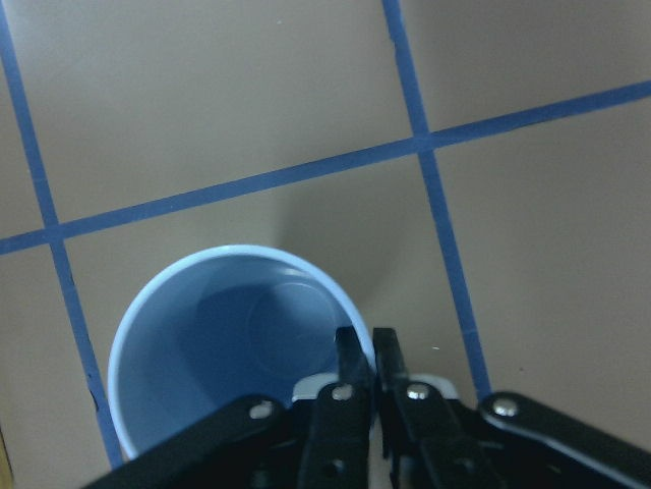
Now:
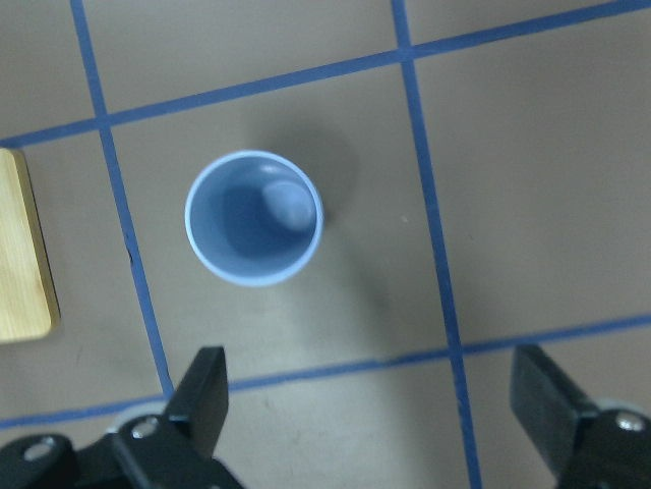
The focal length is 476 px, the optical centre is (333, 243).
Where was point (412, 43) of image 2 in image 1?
[430, 130]
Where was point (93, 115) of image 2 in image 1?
[41, 226]
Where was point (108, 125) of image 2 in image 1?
[60, 237]
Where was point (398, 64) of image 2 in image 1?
[415, 154]
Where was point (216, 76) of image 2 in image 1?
[191, 176]
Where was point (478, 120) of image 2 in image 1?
[518, 219]
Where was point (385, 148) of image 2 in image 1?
[404, 256]
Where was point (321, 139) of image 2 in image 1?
[325, 247]
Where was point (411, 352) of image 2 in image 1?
out of view
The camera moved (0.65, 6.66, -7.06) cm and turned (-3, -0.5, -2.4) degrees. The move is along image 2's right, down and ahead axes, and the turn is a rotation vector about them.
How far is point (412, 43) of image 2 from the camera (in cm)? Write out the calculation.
Same point in image 1: (430, 130)
Lens distortion: small
Corrected for the turn = (430, 130) rotated by (3, 0.5, 2.4) degrees = (441, 107)
Shift in y = 107 − 43 = 64 px
Pixels from centre = 107 − 243 = -136 px
Depth = (focal length × move down − pixels from centre × move ahead) ÷ shift = (476 × 6.66 − (-136) × (-7.06)) ÷ 64 = (3170.16 − 960.16) ÷ 64 = 2210 ÷ 64 = 34.5 cm
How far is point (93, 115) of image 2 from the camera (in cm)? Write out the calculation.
Same point in image 1: (41, 226)
Lens distortion: small
Corrected for the turn = (41, 226) rotated by (3, 0.5, 2.4) degrees = (47, 189)
Shift in y = 189 − 115 = 74 px
Pixels from centre = 189 − 243 = -54 px
Depth = (focal length × move down − pixels from centre × move ahead) ÷ shift = (476 × 6.66 − (-54) × (-7.06)) ÷ 74 = (3170.16 − 381.24) ÷ 74 = 2788.92 ÷ 74 = 37.7 cm
